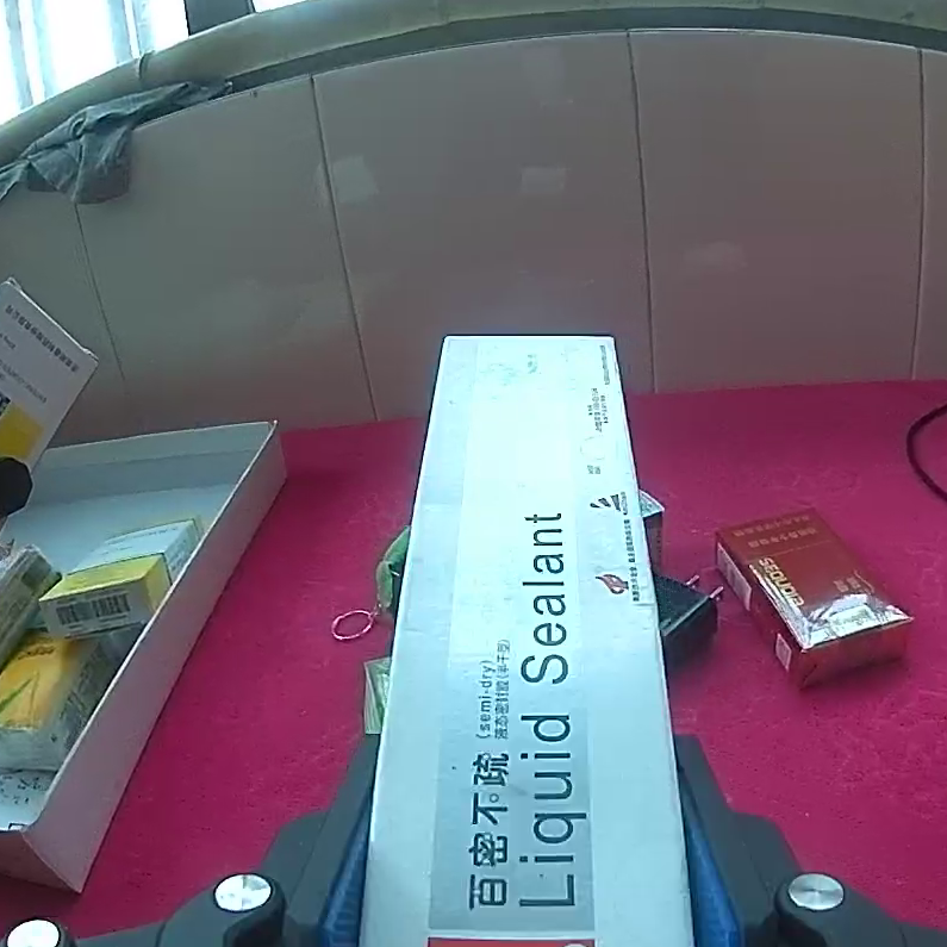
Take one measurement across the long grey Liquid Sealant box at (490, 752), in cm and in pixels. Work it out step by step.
Actual size ≈ 4.1 cm
Edge pixels: (380, 752), (672, 752)
Size in the image = 672 - 380 = 292 px
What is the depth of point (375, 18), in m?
0.376
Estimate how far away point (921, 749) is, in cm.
23.4
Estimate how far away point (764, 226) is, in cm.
42.7
